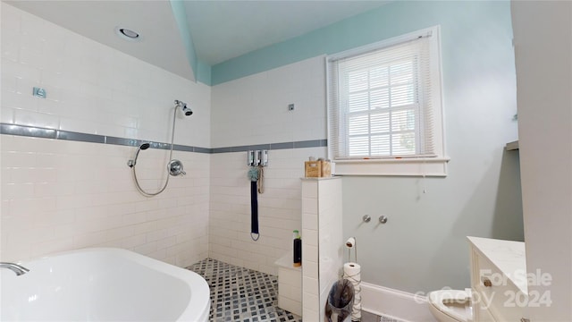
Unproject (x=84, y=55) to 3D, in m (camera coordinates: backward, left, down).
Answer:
(-1.73, 1.68, -0.87)

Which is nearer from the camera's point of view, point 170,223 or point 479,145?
point 479,145

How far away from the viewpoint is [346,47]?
6.63 feet

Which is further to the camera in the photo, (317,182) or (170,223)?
(170,223)

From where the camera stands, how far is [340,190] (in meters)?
1.96

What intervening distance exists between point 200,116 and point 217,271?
6.23 feet

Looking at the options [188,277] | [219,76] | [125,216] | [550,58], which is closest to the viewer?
[550,58]

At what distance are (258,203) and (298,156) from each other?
74 cm

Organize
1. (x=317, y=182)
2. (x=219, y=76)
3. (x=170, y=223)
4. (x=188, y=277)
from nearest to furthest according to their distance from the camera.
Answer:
(x=188, y=277)
(x=317, y=182)
(x=170, y=223)
(x=219, y=76)

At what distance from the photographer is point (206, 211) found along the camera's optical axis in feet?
9.00

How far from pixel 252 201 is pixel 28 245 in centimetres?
170

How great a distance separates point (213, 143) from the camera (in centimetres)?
282

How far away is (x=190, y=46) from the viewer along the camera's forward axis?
2.30m

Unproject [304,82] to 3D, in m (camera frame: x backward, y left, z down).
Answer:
(-2.21, -0.19, -0.83)

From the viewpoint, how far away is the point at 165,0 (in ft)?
4.87

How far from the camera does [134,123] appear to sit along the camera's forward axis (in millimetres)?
2051

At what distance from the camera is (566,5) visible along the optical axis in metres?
0.35

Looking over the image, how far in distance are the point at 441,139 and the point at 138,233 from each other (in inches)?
111

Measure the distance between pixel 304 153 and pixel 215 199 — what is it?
1376 mm

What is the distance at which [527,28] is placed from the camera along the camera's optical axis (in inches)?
17.6

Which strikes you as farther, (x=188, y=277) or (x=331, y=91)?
(x=331, y=91)

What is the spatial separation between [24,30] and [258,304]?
8.73 ft

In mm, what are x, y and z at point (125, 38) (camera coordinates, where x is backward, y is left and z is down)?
(-1804, 1391, -1058)
